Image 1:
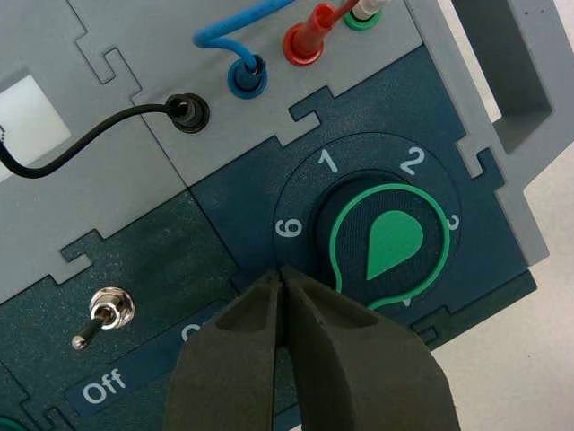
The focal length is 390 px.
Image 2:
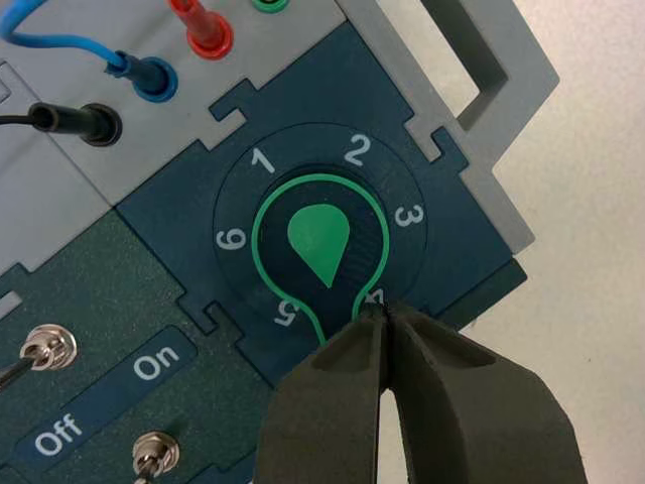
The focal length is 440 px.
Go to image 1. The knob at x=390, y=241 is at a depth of 5.2 in.
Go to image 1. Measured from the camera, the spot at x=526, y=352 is 10.9 in away.
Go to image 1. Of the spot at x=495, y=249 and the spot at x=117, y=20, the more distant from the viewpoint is the spot at x=495, y=249.
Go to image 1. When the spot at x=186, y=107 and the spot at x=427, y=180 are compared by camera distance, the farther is the spot at x=427, y=180.
